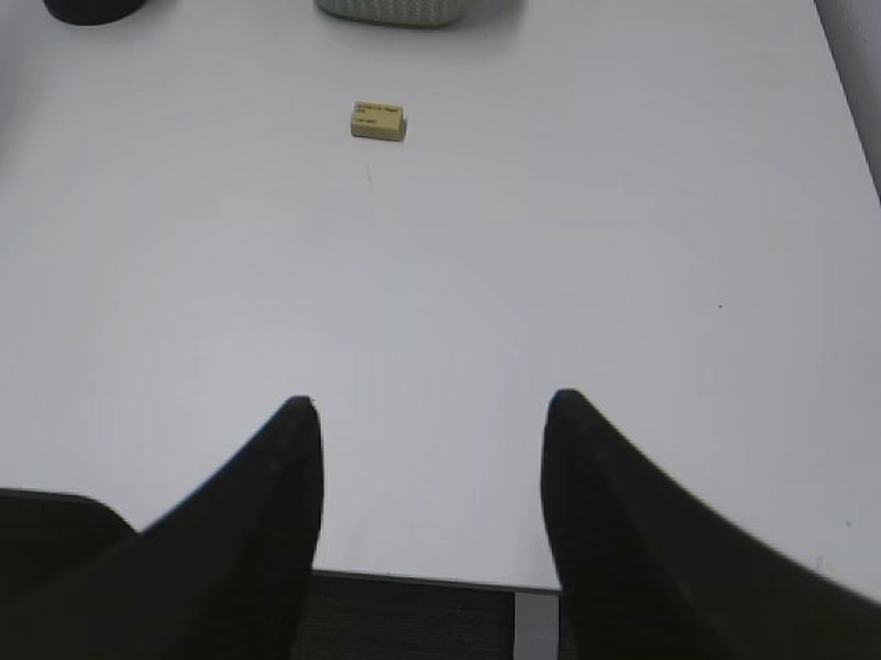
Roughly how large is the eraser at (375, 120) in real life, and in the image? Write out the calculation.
Physical span: about 3.4 cm
Edge pixels: (351, 118), (403, 124)
Span in the image = sqrt((403 - 351)^2 + (124 - 118)^2) = 52 px
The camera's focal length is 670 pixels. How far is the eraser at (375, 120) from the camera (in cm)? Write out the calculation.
Distance = focal length * physical span / span in the image = 670 * 3.4 / 52 = 43.8 cm
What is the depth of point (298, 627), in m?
0.103
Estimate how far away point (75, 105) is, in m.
0.447
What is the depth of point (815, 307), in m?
0.382
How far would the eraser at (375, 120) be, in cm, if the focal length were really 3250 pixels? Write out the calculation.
Distance = focal length * physical span / span in the image = 3250 * 3.4 / 52 = 212.5 cm
